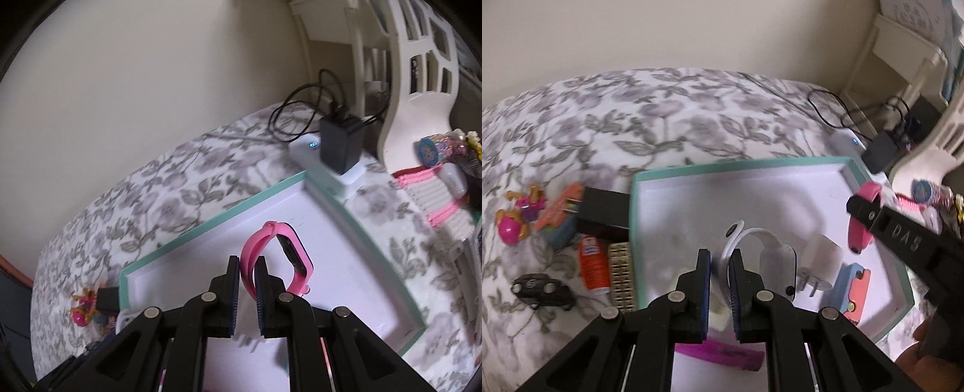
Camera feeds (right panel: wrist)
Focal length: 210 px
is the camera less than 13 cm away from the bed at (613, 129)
no
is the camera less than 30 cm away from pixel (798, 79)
no
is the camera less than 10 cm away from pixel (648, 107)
no
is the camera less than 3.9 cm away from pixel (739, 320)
no
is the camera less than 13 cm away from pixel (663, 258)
no
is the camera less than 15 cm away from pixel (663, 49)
no
